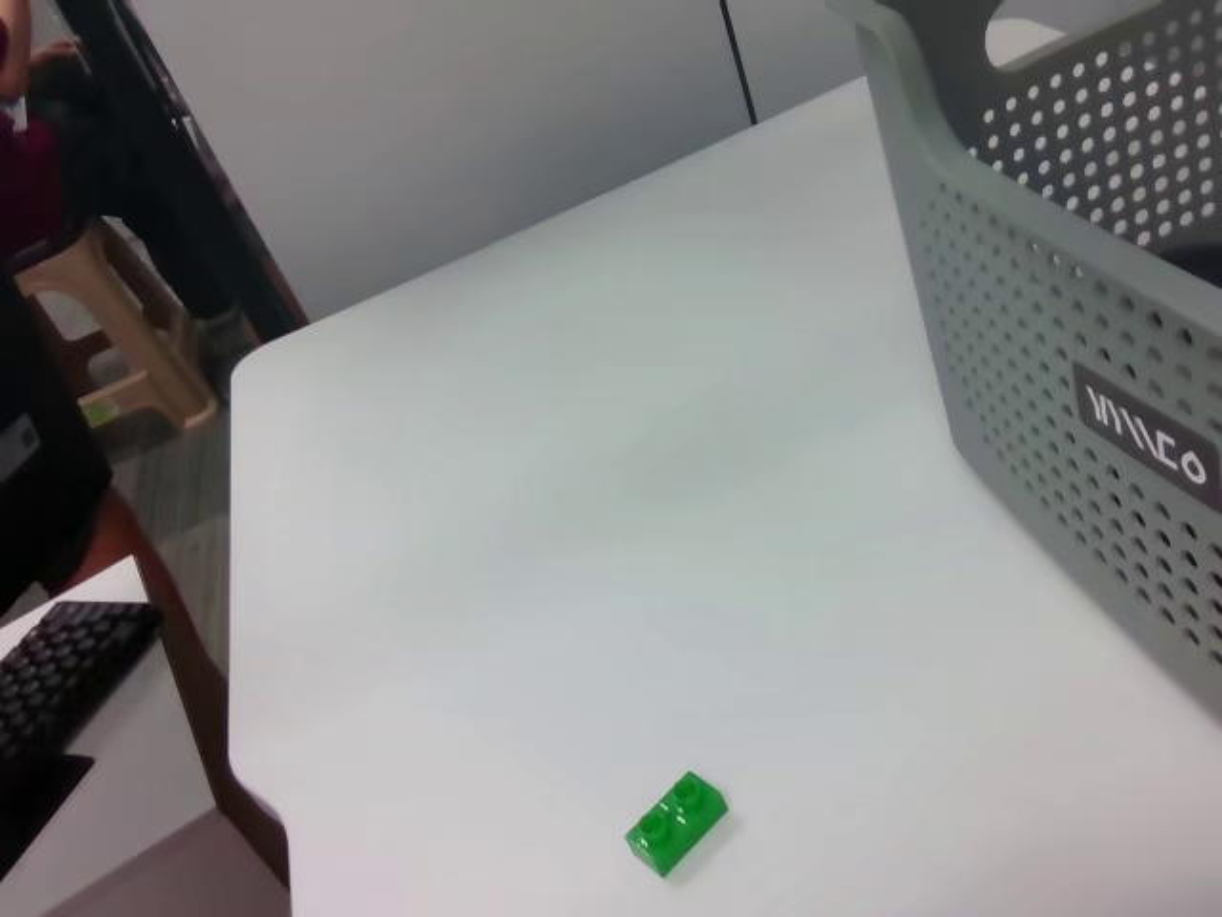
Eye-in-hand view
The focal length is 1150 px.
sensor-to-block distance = 37.6 centimeters
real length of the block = 3.4 centimeters
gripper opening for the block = 1.9 centimeters
